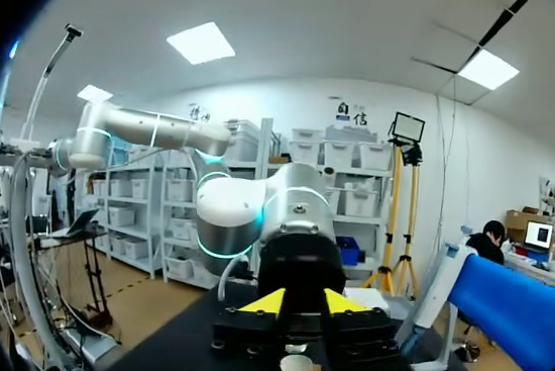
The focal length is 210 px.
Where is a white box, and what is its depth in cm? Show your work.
Position in the image: (338, 154)
Edges: (325, 155), (352, 155)
Size in pixels = 352 - 325 = 27 px
Actual size: about 24.3 cm
Distance = focal length * actual size / size in pixels = 210 * 24.3 / 27 = 189.0 cm
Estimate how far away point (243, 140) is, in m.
1.888
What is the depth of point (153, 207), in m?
2.254
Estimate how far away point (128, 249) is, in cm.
217.4
